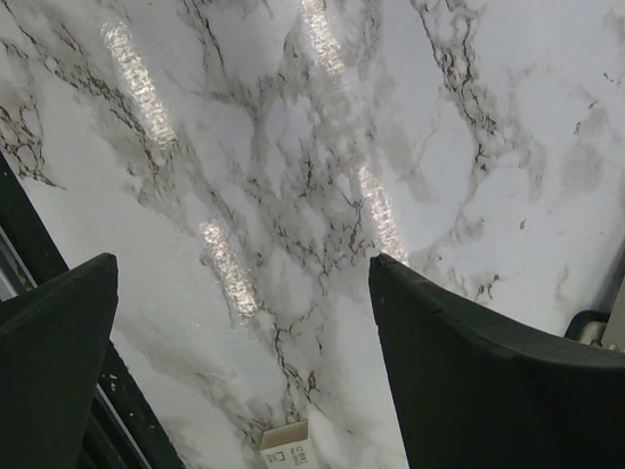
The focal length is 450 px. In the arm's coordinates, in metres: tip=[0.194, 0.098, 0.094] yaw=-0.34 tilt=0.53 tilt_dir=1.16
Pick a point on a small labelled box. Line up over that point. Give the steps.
Small labelled box: at (286, 447)
Going straight down, the gripper lands at: (244, 189)
Error right in the image ≈ 0.023 m
Error up in the image ≈ -0.161 m
Image right, in the arm's axes = (cos(yaw), sin(yaw)) = (cos(-0.34), sin(-0.34)) = (0.943, -0.333)
Image up, in the arm's axes = (-sin(yaw), cos(yaw)) = (0.333, 0.943)
Move = error right × image right + error up × image up = 0.023 × (0.943, -0.333) + (-0.161) × (0.333, 0.943) = (-0.032, -0.159) m
Goal = tip + move = (0.194, 0.098) + (-0.032, -0.159) = (0.162, -0.061) m
Distance to move = √((-0.032)² + (-0.159)²) = 0.162 m
Lined up to begin with (within 0.02 m)? 0.162 ≥ 0.02, so no
